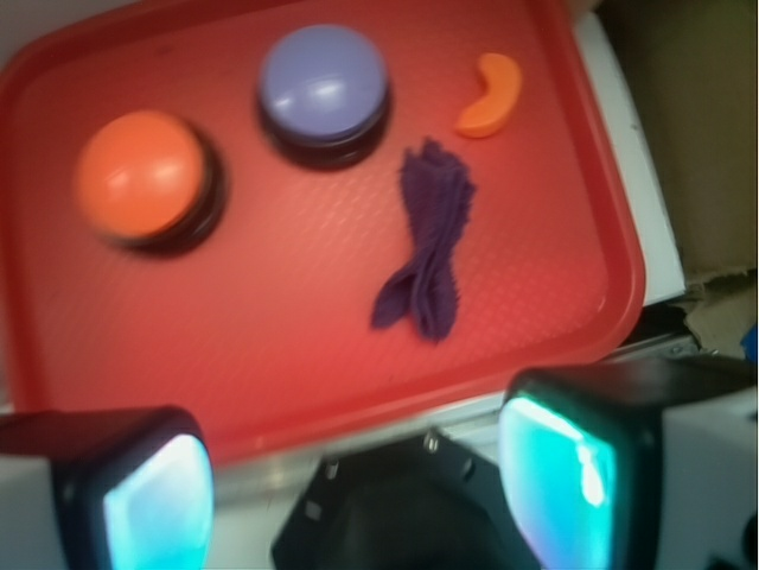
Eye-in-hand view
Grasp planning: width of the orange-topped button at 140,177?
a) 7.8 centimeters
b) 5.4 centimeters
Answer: a
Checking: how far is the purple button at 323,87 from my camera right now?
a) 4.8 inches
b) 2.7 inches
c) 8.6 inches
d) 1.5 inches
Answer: c
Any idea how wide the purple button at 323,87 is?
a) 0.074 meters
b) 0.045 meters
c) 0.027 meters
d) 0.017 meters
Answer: a
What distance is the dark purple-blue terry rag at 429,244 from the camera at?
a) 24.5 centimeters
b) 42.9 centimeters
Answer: a
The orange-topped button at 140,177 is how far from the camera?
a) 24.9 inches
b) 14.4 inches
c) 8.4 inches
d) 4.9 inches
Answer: c
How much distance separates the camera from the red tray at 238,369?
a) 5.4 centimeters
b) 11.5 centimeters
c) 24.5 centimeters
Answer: c
